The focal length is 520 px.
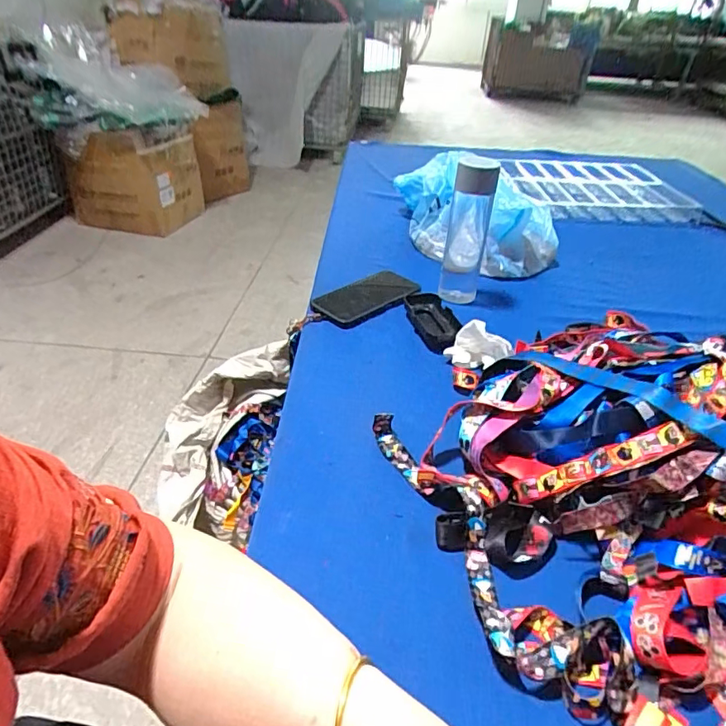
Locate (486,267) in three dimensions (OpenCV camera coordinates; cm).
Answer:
(20.4, -15.8, 85.6)

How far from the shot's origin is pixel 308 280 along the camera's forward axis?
8.007ft

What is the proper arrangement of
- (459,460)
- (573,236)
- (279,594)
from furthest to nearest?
(573,236) > (459,460) > (279,594)

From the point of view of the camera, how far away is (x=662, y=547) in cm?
40.5

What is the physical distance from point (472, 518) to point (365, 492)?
0.338 feet

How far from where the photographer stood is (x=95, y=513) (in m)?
0.290

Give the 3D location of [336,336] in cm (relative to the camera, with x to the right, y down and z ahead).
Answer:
(-3.6, -3.6, 69.3)

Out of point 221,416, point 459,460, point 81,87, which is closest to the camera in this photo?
point 459,460

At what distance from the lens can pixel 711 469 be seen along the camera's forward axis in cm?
39.5

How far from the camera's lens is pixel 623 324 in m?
0.627

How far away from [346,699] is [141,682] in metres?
0.144

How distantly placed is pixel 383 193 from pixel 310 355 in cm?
63.9

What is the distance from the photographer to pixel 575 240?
1.019m

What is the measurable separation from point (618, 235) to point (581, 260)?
177mm

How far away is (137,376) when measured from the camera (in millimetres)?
1806

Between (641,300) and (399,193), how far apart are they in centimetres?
51.8

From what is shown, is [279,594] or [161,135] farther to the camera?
[161,135]

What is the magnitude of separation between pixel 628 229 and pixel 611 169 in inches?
19.14

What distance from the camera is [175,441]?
45.92 inches

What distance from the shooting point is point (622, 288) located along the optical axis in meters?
0.880

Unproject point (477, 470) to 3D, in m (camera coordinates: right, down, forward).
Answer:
(0.102, 0.096, 0.463)

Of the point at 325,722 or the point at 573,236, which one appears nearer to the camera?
the point at 325,722

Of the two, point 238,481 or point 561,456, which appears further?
point 238,481
